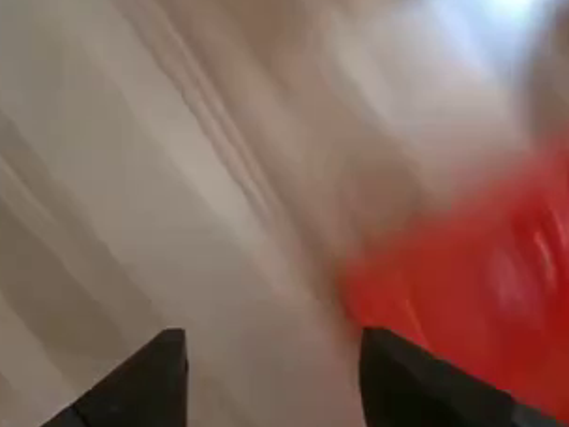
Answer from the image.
As for pixel (377, 120) and pixel (34, 382), the farther away is pixel (377, 120).
Of pixel (319, 57) and pixel (128, 414), the one in front from the camera's view is pixel (128, 414).
By my estimate, pixel (487, 58) is 11 inches from the camera.
Of pixel (446, 308) and pixel (23, 388), nearest the camera position is pixel (23, 388).
A string stretched from pixel (34, 382) to pixel (319, 57) would measure 6 inches.
